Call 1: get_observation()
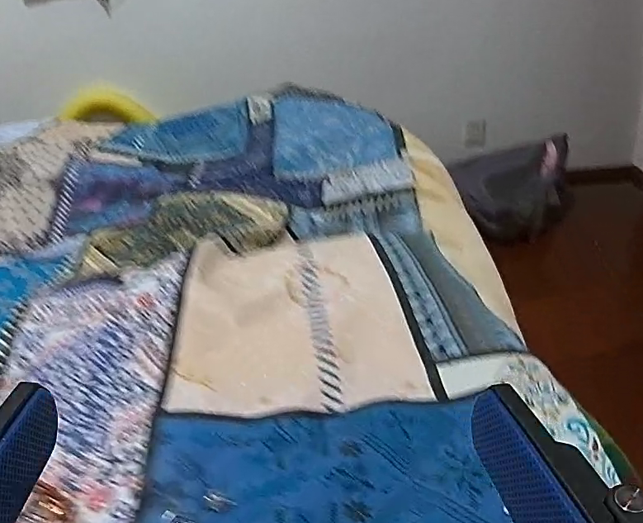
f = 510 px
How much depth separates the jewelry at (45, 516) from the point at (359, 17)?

The point at (359, 17) sits 4.1 feet further back.

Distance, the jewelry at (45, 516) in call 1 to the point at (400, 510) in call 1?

Straight line: 0.6 feet.

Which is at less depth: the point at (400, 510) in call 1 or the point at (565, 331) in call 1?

Should be the point at (400, 510) in call 1.

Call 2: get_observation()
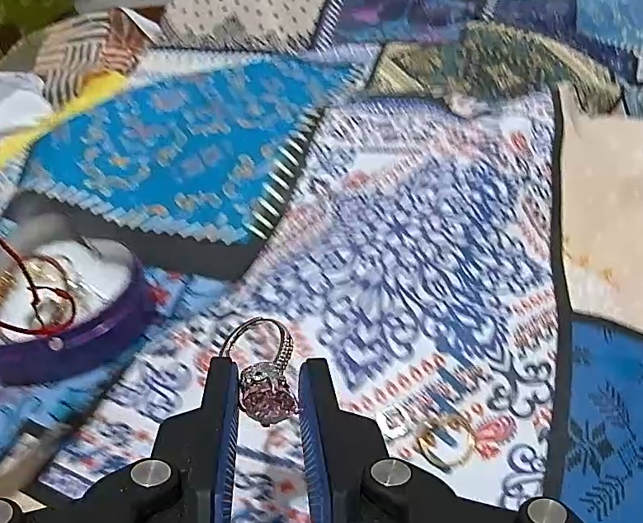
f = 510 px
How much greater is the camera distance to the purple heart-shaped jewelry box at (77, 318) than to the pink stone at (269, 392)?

The gap is 0.3 feet.

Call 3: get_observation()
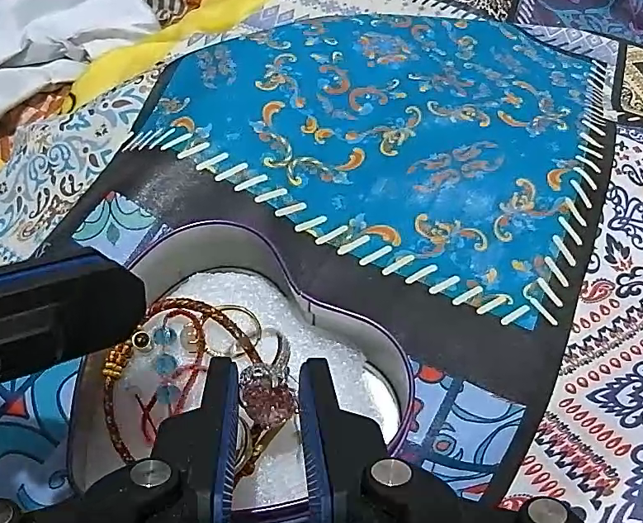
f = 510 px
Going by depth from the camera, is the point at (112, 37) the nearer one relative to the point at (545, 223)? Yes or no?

no

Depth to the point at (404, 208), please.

Roughly 0.7 feet.

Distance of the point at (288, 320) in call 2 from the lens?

Close to 0.7 feet.

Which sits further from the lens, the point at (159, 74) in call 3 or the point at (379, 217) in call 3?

The point at (159, 74) in call 3 is more distant.

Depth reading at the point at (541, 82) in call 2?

Somewhere near 1.4 feet.

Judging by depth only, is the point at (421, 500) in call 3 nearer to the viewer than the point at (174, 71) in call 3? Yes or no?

yes

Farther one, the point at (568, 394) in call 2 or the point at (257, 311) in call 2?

The point at (257, 311) in call 2 is more distant.

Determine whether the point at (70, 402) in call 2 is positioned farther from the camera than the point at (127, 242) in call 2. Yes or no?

no

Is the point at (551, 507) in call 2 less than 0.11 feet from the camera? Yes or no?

no

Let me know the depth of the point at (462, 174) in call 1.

Maybe 5.4 feet.

